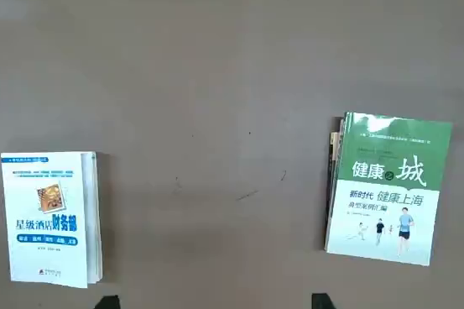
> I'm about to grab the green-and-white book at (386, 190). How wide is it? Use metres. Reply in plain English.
Edge to edge, the green-and-white book at (386, 190) spans 0.181 metres.
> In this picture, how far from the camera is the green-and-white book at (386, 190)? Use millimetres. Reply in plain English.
In this image, the depth of the green-and-white book at (386, 190) is roughly 541 millimetres.
